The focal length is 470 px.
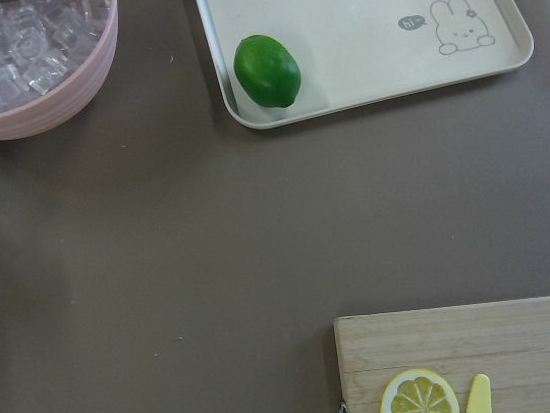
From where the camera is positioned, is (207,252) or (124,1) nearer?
(207,252)

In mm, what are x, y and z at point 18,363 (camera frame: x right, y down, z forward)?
(-193, 118, 351)

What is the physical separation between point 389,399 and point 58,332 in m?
0.25

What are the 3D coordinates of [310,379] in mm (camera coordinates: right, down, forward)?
(27, 132, 364)

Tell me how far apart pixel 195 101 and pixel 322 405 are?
276mm

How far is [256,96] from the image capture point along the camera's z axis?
15.71 inches

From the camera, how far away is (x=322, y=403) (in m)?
0.36

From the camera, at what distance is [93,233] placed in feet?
1.26

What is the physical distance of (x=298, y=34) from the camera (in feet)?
1.50

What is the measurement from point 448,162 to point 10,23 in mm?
382

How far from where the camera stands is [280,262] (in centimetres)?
39.0

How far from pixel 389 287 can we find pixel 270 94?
0.613ft

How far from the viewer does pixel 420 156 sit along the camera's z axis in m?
0.43

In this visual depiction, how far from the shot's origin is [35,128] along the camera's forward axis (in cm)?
35.2

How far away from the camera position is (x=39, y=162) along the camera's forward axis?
1.309 feet

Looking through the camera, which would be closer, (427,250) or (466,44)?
(427,250)

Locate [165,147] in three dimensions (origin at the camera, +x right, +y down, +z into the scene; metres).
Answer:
(-0.096, -0.052, 0.412)

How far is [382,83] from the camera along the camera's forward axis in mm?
446

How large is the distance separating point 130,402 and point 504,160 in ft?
1.23

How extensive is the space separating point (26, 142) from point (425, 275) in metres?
0.36

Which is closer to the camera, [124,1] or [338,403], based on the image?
[338,403]

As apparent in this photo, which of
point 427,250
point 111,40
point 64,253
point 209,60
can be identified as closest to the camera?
point 111,40

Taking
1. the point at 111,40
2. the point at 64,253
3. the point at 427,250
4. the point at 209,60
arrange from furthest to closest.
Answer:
the point at 209,60 > the point at 427,250 > the point at 64,253 > the point at 111,40
